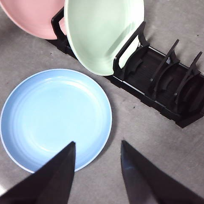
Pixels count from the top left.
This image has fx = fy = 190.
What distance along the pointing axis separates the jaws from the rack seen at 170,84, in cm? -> The rack seen at 170,84: 27.9 centimeters.
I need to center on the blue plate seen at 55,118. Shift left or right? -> Looks like left.
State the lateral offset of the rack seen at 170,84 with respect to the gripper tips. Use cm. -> 15.0 centimeters to the right to line up with the rack seen at 170,84.
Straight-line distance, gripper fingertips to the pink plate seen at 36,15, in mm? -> Around 364 millimeters, I'd say.
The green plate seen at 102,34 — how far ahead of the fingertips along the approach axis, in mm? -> Still 293 millimeters.
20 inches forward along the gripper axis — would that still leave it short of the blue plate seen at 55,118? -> no
